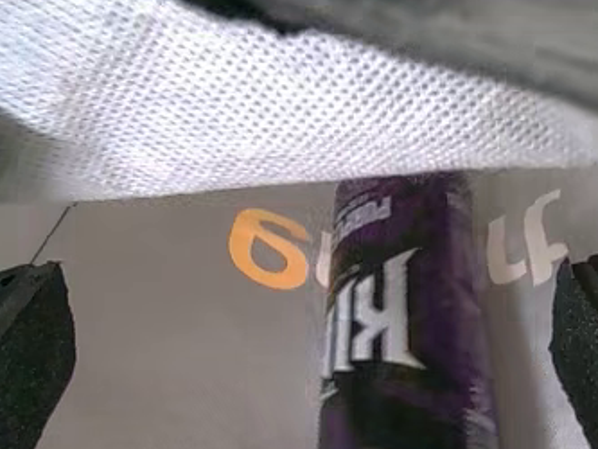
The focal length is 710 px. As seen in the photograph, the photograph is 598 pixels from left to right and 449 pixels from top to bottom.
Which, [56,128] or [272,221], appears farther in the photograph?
[272,221]

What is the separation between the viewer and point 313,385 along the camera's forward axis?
0.865 feet

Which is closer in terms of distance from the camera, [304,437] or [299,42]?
[299,42]

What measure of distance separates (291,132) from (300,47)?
13 mm

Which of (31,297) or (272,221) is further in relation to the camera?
(272,221)

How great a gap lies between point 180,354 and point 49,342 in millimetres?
149

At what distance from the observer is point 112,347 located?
0.25 m

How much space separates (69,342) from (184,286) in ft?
0.52

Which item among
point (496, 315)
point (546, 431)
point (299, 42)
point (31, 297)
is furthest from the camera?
point (496, 315)

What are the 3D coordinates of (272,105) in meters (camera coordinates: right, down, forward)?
(-0.003, -0.015, 0.091)

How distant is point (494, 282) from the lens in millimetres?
265

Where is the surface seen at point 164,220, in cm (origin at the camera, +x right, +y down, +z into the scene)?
(-5.4, -0.2, 29.4)

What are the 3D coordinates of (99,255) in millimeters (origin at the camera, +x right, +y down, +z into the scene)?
(-75, 12, 276)

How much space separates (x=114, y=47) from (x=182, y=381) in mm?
176

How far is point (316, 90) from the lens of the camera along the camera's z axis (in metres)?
0.09

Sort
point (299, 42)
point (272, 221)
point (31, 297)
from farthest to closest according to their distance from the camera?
point (272, 221)
point (31, 297)
point (299, 42)

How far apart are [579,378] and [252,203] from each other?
217 millimetres

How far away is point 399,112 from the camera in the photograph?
3.41 inches

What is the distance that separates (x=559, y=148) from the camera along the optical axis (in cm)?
8.9

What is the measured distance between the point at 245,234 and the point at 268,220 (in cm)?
1.3

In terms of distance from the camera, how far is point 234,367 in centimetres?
26.0

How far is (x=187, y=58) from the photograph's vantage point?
90 mm

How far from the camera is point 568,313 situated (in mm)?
107
